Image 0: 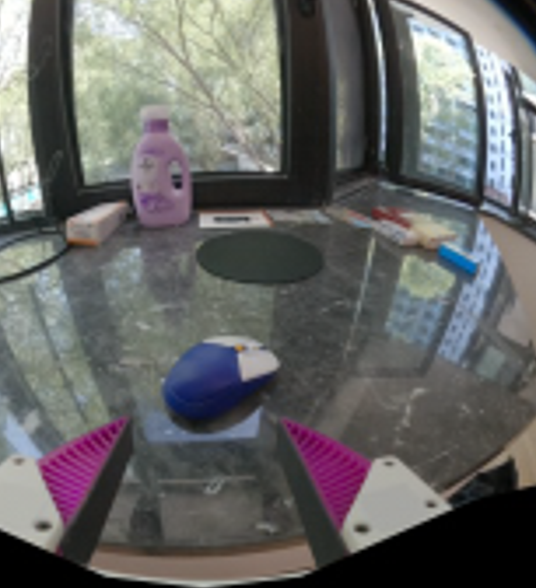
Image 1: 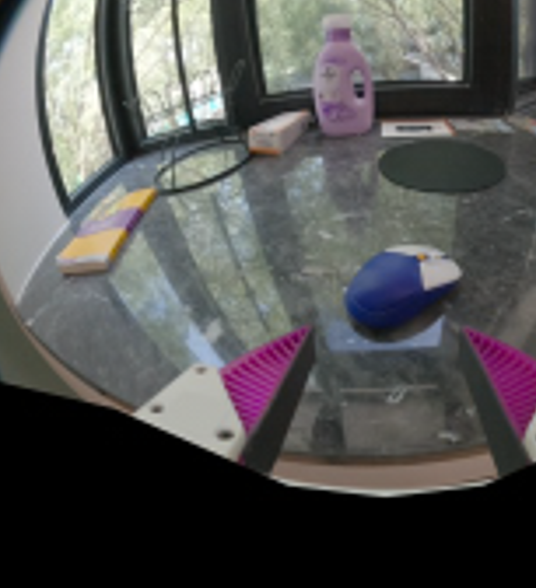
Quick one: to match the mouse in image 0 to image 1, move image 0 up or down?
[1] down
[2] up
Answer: 2
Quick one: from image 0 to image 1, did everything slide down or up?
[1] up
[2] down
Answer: 1
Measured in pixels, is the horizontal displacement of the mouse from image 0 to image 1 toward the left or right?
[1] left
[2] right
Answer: 2
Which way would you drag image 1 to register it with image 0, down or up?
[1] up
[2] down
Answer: 2
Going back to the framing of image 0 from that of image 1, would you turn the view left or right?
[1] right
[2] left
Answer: 1
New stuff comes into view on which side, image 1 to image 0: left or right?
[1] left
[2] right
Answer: 2
